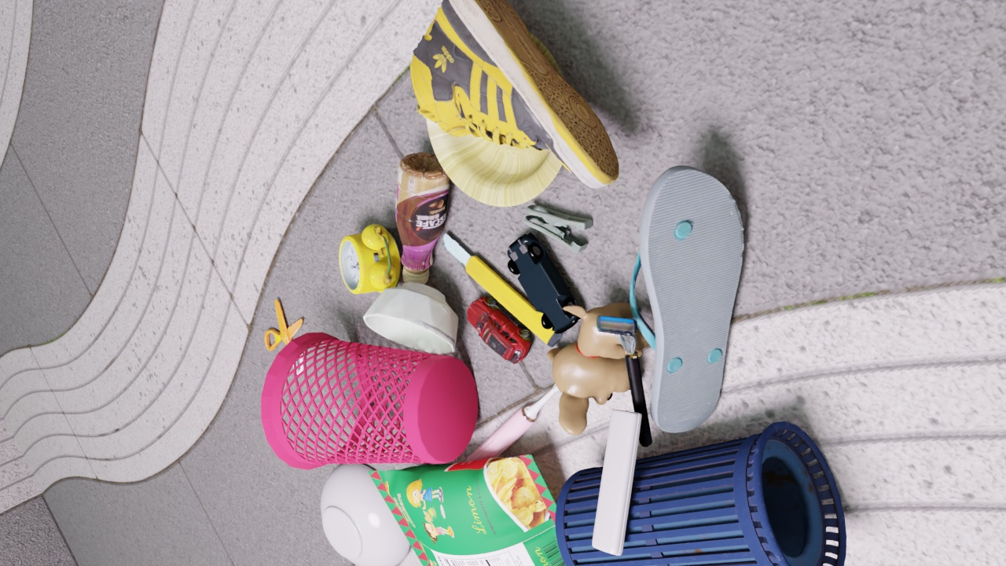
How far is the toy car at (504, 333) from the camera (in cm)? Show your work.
Opposite edges: (470, 304), (527, 354)
Physical size across the line of sight ~ 8.9 cm
Apparent size = sqrt((527 - 470)**2 + (354 - 304)**2) = 76 px
Focal length ~ 720 px
Depth = focal length * physical size / apparent size = 720 * 8.9 / 76 = 84.3 cm
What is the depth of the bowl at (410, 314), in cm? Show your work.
Opposite edges: (364, 314), (456, 348)
Physical size across the line of sight ~ 12.0 cm
Apparent size = sqrt((456 - 364)**2 + (348 - 314)**2) = 98 px
Depth = focal length * physical size / apparent size = 720 * 12.0 / 98 = 88.2 cm
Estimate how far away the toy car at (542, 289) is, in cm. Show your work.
Opposite edges: (516, 239), (570, 328)
Physical size across the line of sight ~ 11.2 cm
Apparent size = sqrt((570 - 516)**2 + (328 - 239)**2) = 104 px
Depth = focal length * physical size / apparent size = 720 * 11.2 / 104 = 77.5 cm
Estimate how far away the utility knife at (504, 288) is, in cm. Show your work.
Opposite edges: (443, 240), (557, 341)
Physical size across the line of sight ~ 17.7 cm
Apparent size = sqrt((557 - 443)**2 + (341 - 240)**2) = 152 px
Depth = focal length * physical size / apparent size = 720 * 17.7 / 152 = 83.8 cm
